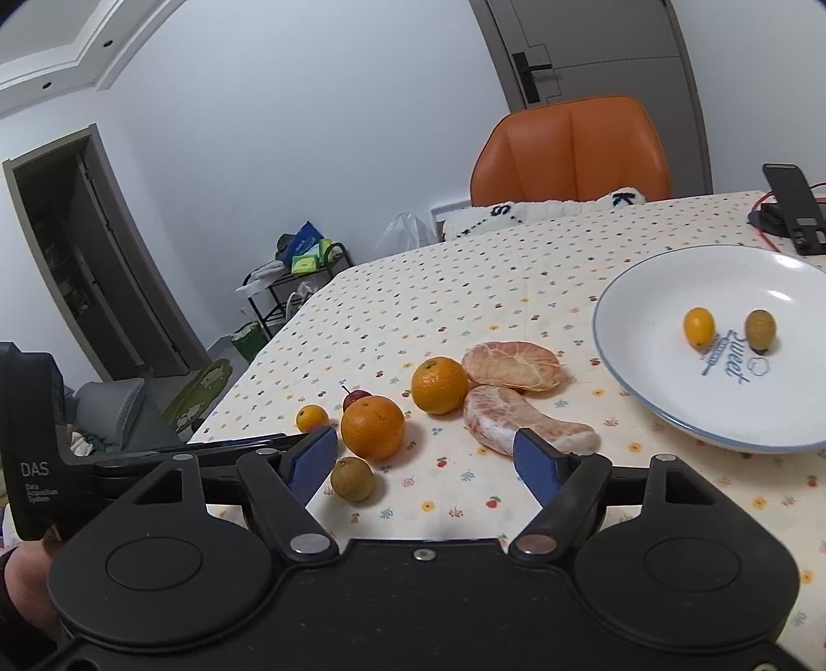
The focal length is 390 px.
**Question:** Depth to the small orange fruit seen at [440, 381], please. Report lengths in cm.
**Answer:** around 24.8 centimeters

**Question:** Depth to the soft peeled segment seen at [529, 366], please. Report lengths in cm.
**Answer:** around 24.5 centimeters

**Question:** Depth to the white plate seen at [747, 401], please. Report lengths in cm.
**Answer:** around 16.2 centimeters

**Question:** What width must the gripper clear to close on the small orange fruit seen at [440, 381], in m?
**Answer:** around 0.038 meters

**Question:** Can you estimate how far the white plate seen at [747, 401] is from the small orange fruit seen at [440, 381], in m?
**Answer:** around 0.196 meters

